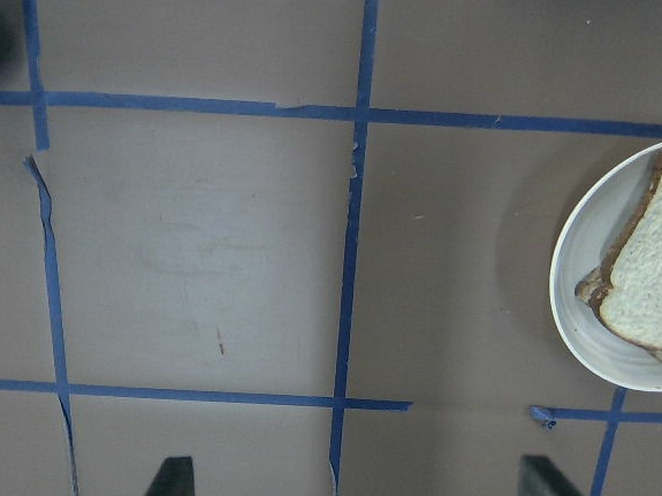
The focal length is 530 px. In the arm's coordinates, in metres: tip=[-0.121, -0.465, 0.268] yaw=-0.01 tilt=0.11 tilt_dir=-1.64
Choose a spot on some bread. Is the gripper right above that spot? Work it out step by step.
Bread: pixel (628, 290)
Spot straight below the gripper: (329, 273)
Offset right in the image ≈ 0.220 m
Offset up in the image ≈ -0.011 m
Image right, in the arm's axes = (cos(yaw), sin(yaw)) = (cos(-0.01), sin(-0.01)) = (1.000, -0.010)
Image up, in the arm's axes = (-sin(yaw), cos(yaw)) = (0.010, 1.000)
Move = offset right * image right + offset up * image up = 0.220 * (1.000, -0.010) + (-0.011) * (0.010, 1.000) = (0.220, -0.013) m
Target = tip + move = (-0.121, -0.465) + (0.220, -0.013) = (0.099, -0.478) m
Distance to move = sqrt(0.220^2 + (-0.013)^2) = 0.220 m
Lined up (within 0.02 m)? 0.220 >= 0.02, so no
